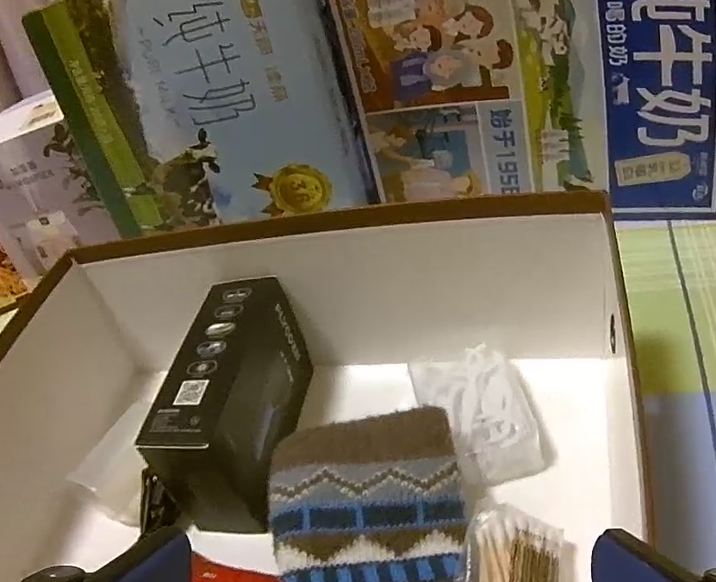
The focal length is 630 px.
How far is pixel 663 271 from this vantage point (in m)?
0.43

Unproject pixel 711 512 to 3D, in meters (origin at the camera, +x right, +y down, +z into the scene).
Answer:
(0.178, 0.107, 0.276)

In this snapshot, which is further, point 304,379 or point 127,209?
point 127,209

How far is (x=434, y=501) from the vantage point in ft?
0.93

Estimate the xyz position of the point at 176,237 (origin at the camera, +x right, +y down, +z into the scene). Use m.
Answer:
(-0.111, -0.034, 0.385)

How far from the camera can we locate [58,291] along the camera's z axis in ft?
1.31

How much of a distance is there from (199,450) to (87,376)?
17.2 cm

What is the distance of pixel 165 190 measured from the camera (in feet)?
1.63

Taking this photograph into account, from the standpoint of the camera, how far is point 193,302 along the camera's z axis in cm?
41.3

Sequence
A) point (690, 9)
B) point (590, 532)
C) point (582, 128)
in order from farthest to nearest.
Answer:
1. point (582, 128)
2. point (690, 9)
3. point (590, 532)

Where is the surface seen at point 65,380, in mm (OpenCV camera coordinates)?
(-196, 54, 396)

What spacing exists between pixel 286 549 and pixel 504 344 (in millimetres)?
182

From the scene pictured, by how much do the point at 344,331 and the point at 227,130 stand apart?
178mm

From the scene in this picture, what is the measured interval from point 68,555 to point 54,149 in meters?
0.32

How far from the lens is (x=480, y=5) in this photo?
16.17 inches

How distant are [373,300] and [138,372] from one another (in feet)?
0.68

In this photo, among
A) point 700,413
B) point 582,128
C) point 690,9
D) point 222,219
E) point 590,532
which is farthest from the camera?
point 222,219

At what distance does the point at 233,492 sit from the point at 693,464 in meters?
0.24

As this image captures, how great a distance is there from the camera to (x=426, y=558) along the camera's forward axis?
0.27m

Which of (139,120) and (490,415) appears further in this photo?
(139,120)

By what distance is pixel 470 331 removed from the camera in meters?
0.38

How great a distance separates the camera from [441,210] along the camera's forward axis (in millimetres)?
336

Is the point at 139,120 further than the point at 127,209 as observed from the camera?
No
